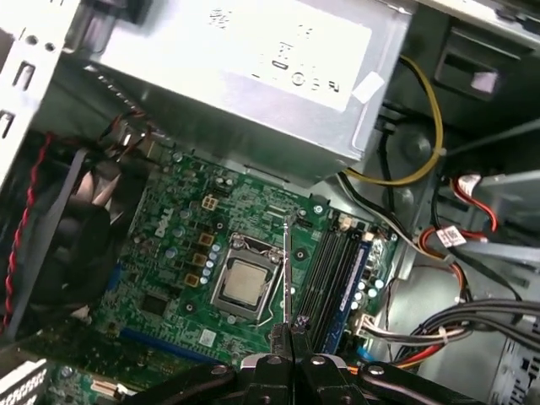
Q1. From the camera's view, which side of the processor socket should I push, right or left, to slide it away from the blue strip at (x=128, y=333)?
A1. left

Q2. The arm sets a ruler down so it separates the blue strip from the processor socket. Which side of the ruler is the blue strip on in the image, right or left?
A2. left

Q3. A graduated filter darkens the photo progressively toward its top edge. Which of the blue strip or the processor socket gets darkened more?
A3. the processor socket

